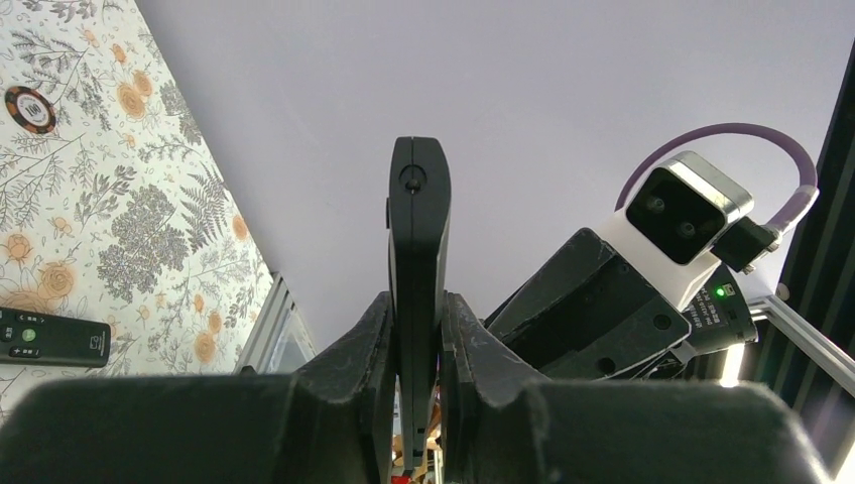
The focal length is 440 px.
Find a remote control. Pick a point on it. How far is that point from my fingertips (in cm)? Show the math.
Where the fingertips would meet: pixel (423, 301), depth ≈ 14.9 cm
Remote control: pixel (45, 340), depth ≈ 32.9 cm
Forward = object depth - fingertip depth = 32.9 - 14.9 = 18.0 cm
Right of the fingertips ≈ -29.2 cm
Down from the fingertips ≈ 5.3 cm
Straight-line distance = √(forward² + right² + down²) = √(18.0² + (-29.2)² + 5.3²) = 34.7 cm
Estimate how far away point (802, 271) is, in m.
2.299
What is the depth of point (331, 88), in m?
0.633
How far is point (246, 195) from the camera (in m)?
0.713
